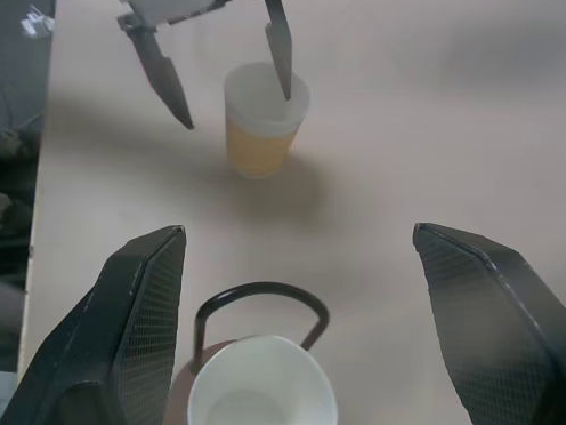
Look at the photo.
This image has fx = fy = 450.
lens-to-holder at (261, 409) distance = 0.303 m.
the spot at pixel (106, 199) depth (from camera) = 0.369 m.
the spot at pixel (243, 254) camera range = 0.363 m.
